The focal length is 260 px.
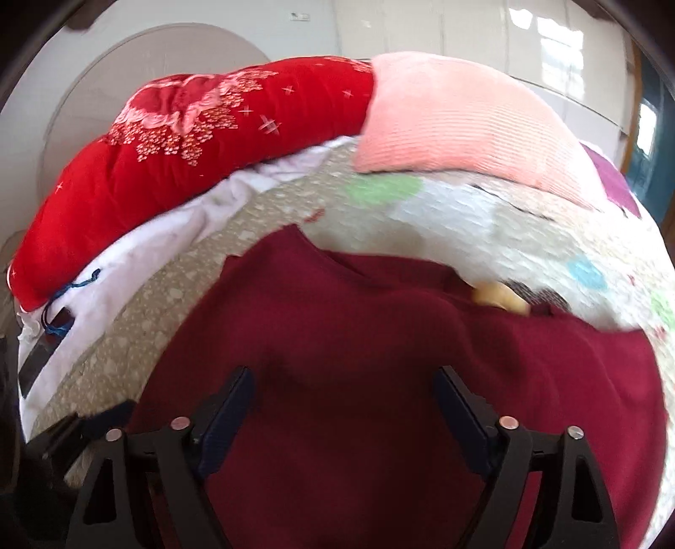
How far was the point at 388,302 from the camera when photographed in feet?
0.467

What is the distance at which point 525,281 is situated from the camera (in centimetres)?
18.1

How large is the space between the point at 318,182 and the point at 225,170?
16.1 cm

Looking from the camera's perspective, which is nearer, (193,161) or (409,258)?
(409,258)

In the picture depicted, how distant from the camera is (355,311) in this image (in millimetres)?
143

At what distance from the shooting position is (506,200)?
25.0 centimetres

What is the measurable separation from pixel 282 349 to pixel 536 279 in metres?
0.212

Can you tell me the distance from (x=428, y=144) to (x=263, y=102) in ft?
0.858

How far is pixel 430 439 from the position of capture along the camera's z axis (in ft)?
0.329

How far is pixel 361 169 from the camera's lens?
0.986 ft

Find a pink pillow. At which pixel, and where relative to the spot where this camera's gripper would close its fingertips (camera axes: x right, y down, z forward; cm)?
[456, 123], offset (14.2, -25.1, 11.0)

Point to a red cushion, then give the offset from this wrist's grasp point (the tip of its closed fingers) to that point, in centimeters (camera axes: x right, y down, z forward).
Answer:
(203, 139), offset (-19.3, -26.3, 15.2)

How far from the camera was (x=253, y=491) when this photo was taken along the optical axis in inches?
3.67

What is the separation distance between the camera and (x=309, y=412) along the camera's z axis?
4.56 inches

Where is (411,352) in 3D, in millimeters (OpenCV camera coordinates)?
(36, 26, 123)

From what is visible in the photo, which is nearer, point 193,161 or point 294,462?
point 294,462

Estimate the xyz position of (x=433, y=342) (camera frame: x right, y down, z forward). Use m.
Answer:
(0.048, 0.021, 0.124)

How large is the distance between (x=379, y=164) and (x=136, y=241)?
36.2 centimetres

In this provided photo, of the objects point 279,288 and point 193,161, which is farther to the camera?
point 193,161
